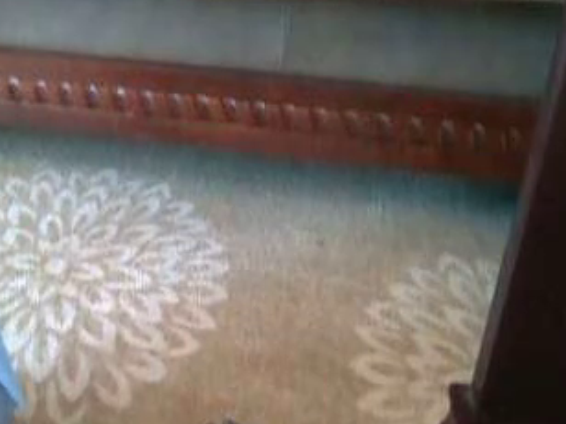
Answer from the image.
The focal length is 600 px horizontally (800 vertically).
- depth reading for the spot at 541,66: 807mm
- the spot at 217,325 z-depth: 698mm
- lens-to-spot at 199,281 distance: 754mm
